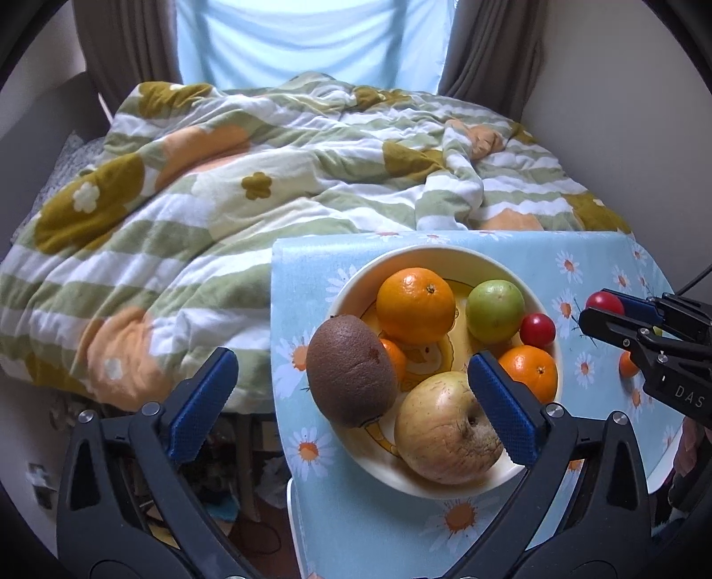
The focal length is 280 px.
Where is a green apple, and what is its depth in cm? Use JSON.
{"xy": [495, 304], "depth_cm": 18.1}
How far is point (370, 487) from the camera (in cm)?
14.8
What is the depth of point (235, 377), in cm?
10.5
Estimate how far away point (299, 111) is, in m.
0.677
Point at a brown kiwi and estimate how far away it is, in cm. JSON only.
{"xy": [352, 378], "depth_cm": 13.1}
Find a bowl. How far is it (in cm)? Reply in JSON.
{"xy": [463, 268], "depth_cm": 23.1}
